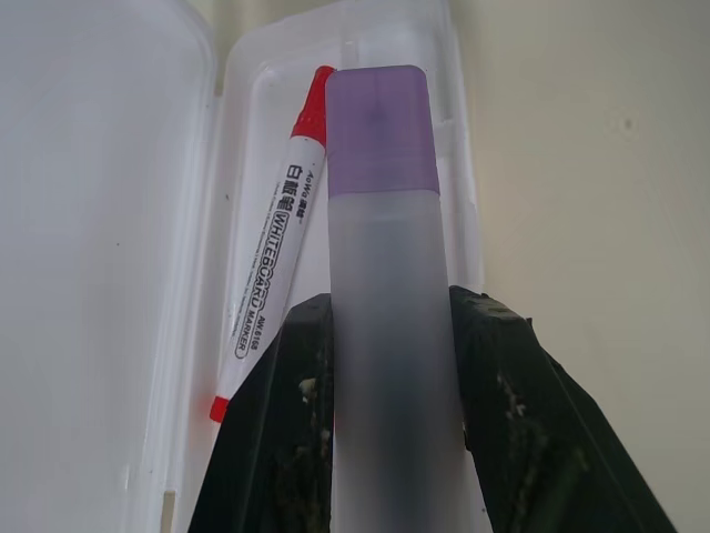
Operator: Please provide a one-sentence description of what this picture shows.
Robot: Two dark gripper fingers are positioned around a pale cylindrical object with a purple cap, above an open white container that also holds a red-capped whiteboard marker.
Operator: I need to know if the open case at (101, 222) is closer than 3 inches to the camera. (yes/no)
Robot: no
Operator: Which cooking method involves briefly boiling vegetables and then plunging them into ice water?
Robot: Blanching
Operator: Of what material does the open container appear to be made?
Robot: Plastic, apparently
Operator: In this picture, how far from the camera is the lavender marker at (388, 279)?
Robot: approximately 3 inches
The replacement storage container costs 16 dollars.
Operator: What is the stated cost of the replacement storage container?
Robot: The replacement storage container costs 16 dollars.
